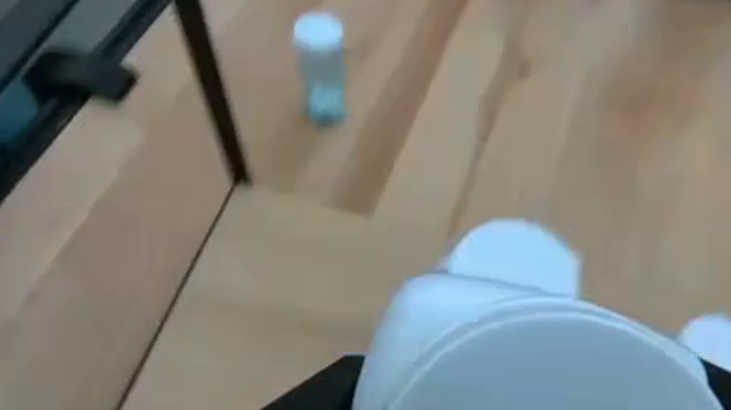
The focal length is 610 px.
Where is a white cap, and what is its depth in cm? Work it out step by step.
Location: (317, 27)
Edges: (295, 31), (342, 31)
Apparent size = 342 - 295 = 47 px
Actual size ≈ 2.4 cm
Distance = focal length × actual size / apparent size = 610 × 2.4 / 47 = 31.1 cm
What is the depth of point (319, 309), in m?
0.257
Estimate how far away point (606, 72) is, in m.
0.415
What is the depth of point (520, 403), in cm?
6.5
